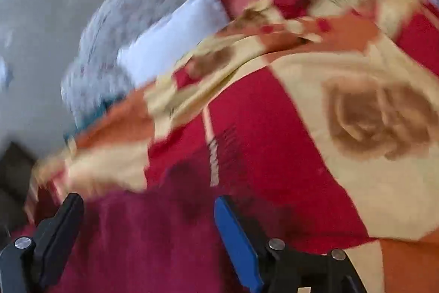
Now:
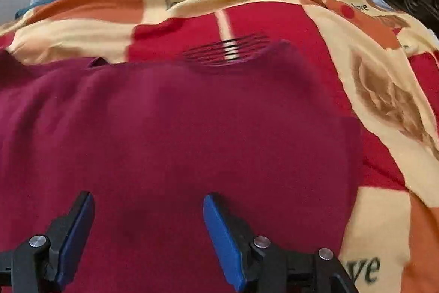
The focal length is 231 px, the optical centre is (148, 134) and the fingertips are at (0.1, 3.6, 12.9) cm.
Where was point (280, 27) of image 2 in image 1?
[250, 107]
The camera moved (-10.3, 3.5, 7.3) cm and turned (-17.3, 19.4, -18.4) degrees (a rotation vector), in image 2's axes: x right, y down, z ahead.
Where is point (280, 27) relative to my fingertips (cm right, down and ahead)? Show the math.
In image 1: (250, 107)
Lens distortion: too large to triangulate
Estimated depth ≈ 21.7 cm
Right of the camera ≈ 15.5 cm
Down from the camera ≈ -12.6 cm
Offset = (right, down, depth) - fingertips = (15.5, -12.6, 21.7) - (0.1, 3.6, 12.9) = (15.4, -16.2, 8.8) cm
Between the fingers? no
